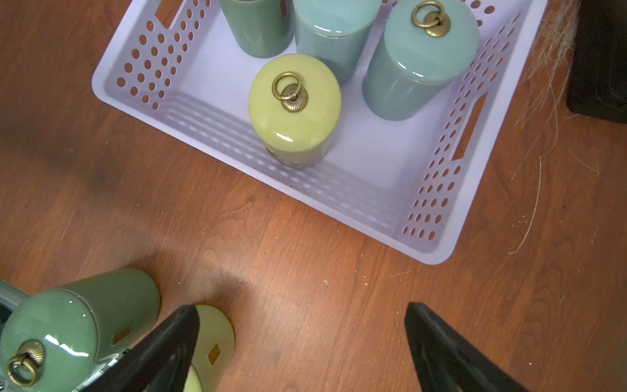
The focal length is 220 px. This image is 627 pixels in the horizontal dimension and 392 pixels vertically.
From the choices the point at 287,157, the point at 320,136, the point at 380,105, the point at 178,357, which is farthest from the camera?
the point at 380,105

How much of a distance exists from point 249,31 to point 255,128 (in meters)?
0.125

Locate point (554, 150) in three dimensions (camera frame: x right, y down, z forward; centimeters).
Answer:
(29.7, -4.7, 26.0)

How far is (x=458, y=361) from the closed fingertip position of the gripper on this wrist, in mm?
55

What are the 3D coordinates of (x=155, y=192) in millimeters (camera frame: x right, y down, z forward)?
(-178, 0, 266)

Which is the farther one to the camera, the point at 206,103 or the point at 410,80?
the point at 206,103

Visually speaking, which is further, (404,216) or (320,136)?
(404,216)

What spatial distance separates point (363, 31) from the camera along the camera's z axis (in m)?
0.196

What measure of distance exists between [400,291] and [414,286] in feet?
0.057

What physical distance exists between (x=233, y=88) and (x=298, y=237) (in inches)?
7.42

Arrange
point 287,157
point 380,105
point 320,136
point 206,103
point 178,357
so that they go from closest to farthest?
point 178,357 < point 320,136 < point 287,157 < point 380,105 < point 206,103

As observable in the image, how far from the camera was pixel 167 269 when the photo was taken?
0.847ft

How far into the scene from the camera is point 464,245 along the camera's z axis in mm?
253

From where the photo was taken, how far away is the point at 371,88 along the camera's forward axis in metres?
0.240

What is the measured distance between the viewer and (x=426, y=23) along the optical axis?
0.579 ft

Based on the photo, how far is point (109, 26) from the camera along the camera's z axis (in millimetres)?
284

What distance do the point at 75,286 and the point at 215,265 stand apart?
116 millimetres

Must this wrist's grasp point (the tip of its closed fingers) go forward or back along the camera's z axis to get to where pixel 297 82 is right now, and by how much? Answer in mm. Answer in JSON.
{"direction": "forward", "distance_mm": 77}

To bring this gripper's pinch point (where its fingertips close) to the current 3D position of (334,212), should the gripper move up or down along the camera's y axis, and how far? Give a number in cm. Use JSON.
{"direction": "up", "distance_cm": 3.6}

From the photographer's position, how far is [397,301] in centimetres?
25.0

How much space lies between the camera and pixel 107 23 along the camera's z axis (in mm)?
285

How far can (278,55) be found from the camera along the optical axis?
10.90 inches

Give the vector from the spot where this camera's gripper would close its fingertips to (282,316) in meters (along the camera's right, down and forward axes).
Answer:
(-0.025, 0.081, 0.156)

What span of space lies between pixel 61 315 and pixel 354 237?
26.6cm

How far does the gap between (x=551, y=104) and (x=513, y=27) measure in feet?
0.429

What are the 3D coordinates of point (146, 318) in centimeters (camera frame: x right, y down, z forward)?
(-16.6, 12.4, 23.2)

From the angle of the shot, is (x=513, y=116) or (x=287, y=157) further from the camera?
(x=513, y=116)
